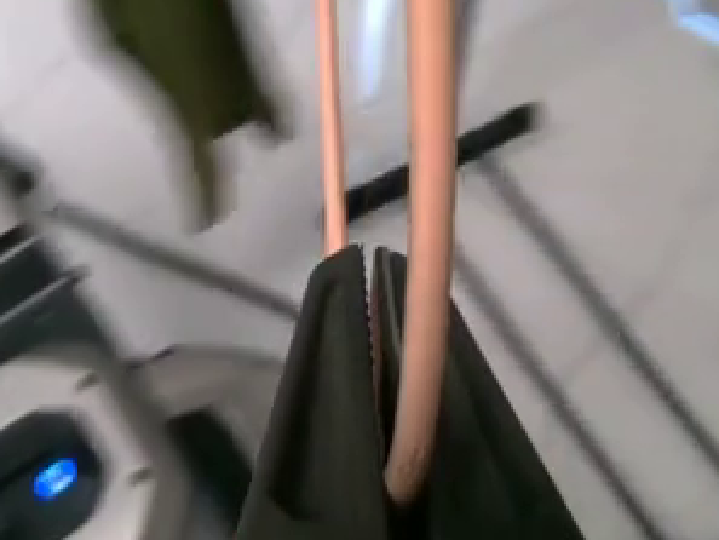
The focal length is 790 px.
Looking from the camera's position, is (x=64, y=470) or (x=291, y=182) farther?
(x=291, y=182)

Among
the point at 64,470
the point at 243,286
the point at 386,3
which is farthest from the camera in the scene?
the point at 386,3

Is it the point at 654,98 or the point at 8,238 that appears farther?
the point at 654,98

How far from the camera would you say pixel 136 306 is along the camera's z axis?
1187 millimetres

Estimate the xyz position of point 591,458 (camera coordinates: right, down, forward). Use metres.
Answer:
(0.322, 0.265, 1.110)

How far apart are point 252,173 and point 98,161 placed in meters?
0.262

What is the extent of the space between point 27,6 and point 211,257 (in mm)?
642

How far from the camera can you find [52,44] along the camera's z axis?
1391 millimetres

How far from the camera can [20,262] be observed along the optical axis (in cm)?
44.1

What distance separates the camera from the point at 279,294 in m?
1.200

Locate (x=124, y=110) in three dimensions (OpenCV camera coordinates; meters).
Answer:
(-0.410, -0.277, 1.337)

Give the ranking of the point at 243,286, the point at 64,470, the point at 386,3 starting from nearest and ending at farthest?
the point at 64,470, the point at 243,286, the point at 386,3

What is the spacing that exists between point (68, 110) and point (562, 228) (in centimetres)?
85.5

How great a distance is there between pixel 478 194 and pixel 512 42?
0.326 m

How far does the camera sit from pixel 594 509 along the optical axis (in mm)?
1080

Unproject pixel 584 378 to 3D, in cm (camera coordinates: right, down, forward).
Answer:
(32.4, 15.9, 116.2)

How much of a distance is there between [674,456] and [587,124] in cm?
56.3

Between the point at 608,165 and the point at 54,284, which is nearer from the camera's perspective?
the point at 54,284

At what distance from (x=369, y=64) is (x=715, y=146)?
0.597m

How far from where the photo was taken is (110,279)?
120.2cm

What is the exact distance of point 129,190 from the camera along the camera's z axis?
127.1 cm

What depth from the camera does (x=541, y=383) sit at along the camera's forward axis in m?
1.156

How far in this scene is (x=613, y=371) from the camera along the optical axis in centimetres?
116.7
